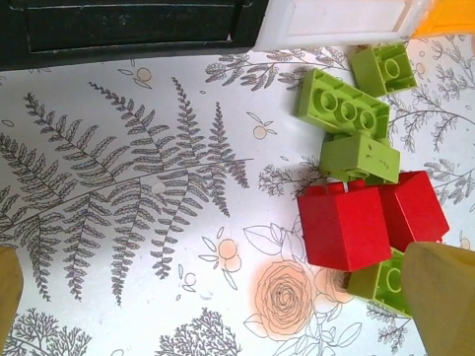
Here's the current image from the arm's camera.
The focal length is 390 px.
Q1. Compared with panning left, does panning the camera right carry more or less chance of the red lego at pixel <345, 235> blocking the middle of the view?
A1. more

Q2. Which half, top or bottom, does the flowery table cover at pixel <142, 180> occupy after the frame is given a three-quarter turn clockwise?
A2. bottom

